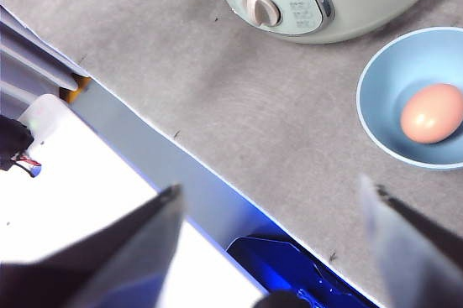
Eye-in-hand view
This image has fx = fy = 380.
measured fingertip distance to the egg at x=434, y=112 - 21.4 centimetres
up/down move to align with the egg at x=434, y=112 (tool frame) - down: 3.2 centimetres
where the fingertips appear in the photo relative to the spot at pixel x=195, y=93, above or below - below
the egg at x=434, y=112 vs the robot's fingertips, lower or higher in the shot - higher
